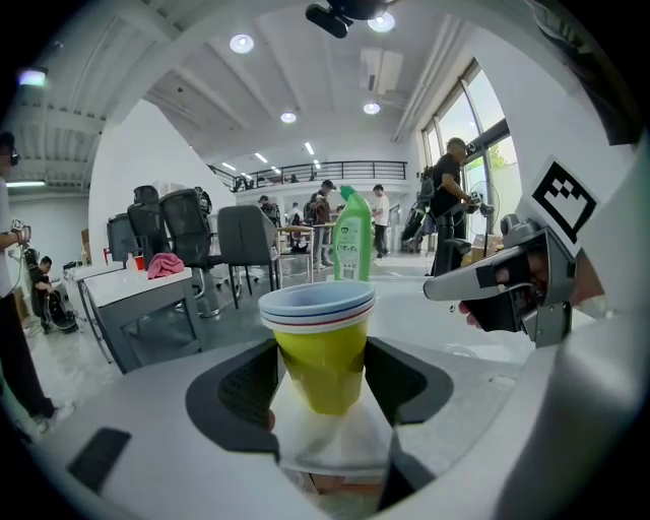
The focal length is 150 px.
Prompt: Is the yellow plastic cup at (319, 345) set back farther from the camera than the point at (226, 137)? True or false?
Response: False

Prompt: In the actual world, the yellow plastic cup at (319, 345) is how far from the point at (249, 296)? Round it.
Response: My estimate is 1.6 m.

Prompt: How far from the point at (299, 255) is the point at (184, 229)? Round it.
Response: Around 1.0 m.

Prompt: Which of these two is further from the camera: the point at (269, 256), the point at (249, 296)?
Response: That would be the point at (249, 296).

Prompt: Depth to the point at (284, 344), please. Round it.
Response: Somewhere near 0.1 m.

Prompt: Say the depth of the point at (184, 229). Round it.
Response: Somewhere near 0.9 m.

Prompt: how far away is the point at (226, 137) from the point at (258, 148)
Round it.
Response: Around 1.5 m, point to point.

